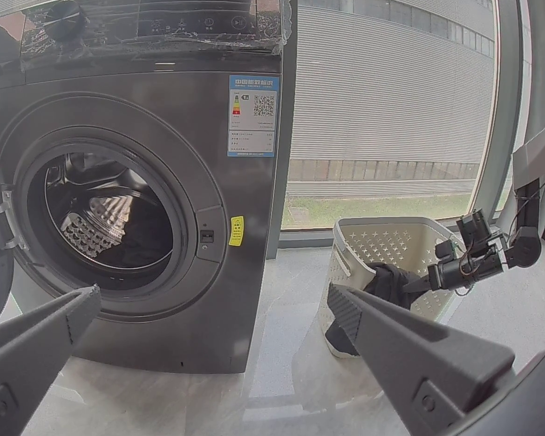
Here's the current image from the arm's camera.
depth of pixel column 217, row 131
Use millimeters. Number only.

300

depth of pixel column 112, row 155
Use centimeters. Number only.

28.6

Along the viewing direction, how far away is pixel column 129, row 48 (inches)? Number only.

8.3

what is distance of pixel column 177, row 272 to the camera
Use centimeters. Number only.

40.8

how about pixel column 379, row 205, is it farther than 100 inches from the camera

nope

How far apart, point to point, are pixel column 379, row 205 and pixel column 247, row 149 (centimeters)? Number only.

106.5

